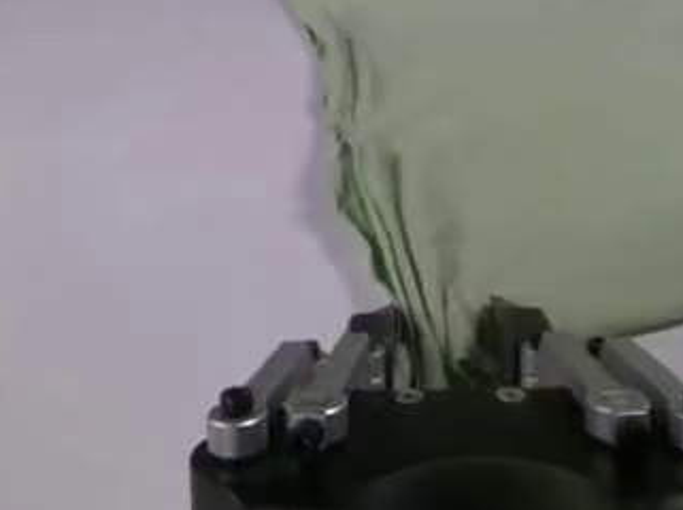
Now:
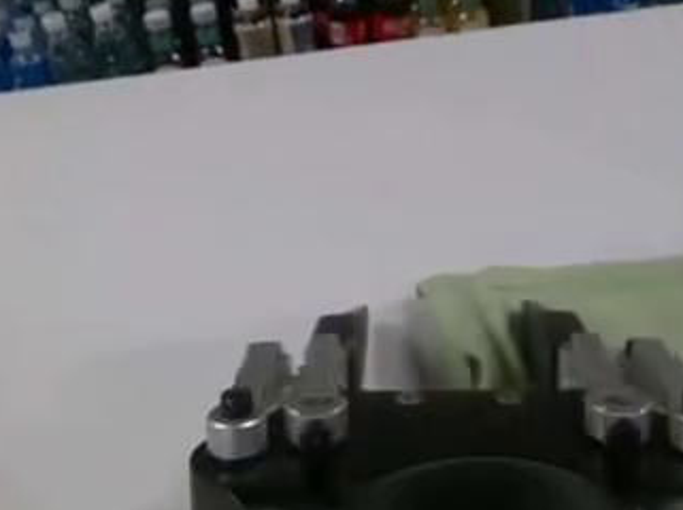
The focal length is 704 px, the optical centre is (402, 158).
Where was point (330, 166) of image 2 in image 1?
[194, 10]
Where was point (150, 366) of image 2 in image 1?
[75, 102]
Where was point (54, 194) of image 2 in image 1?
[6, 38]
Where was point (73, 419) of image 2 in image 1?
[30, 126]
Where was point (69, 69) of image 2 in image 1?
hidden
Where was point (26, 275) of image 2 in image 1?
out of view
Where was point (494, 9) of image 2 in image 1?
out of view
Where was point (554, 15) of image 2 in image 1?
out of view
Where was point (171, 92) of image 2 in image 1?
out of view
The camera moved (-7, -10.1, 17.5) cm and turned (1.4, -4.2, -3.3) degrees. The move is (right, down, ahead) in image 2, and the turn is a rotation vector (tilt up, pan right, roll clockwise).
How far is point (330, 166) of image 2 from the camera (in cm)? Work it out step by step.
Match in image 1: (194, 10)
Lens distortion: small
Corrected for the turn = (194, 10) rotated by (-1.4, 4.2, 3.3) degrees = (258, 20)
Shift in y = 20 - 166 = -146 px
Pixels from centre = 20 - 158 = -138 px
Depth = (focal length * move down - pixels from centre * move ahead) / shift = (704 * (-10.1) - (-138) * 17.5) / (-146) = (-7110.4 - (-2415)) / (-146) = -4695.4 / (-146) = 32.2 cm
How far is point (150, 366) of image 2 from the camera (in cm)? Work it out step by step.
Match in image 1: (75, 102)
Lens distortion: small
Corrected for the turn = (75, 102) rotated by (-1.4, 4.2, 3.3) degrees = (139, 104)
Shift in y = 104 - 366 = -262 px
Pixels from centre = 104 - 158 = -54 px
Depth = (focal length * move down - pixels from centre * move ahead) / shift = (704 * (-10.1) - (-54) * 17.5) / (-262) = (-7110.4 - (-945)) / (-262) = -6165.4 / (-262) = 23.5 cm
